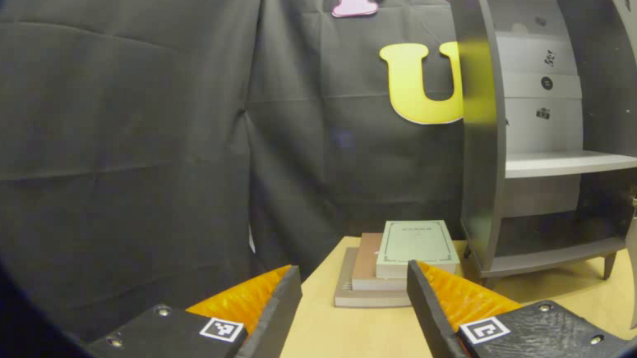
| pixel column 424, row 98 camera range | 0.761m. |
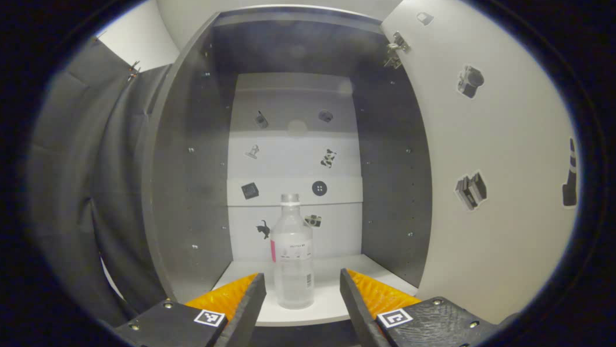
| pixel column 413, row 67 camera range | 0.231m. |
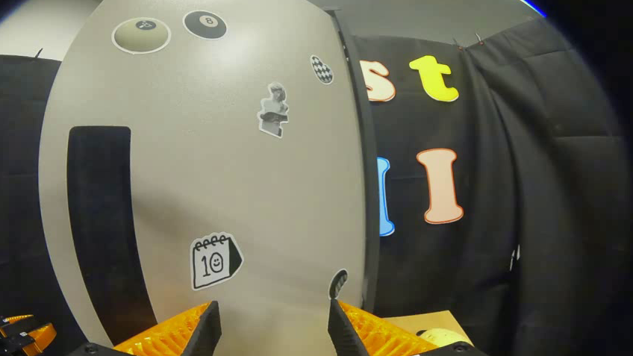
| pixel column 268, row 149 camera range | 0.186m. |
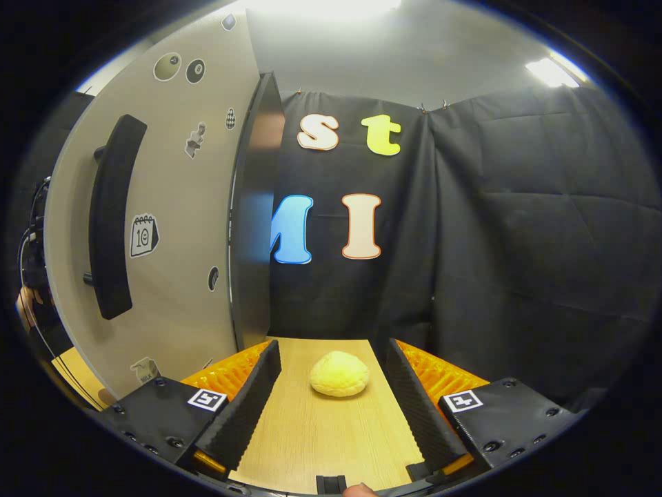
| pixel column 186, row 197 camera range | 0.223m. |
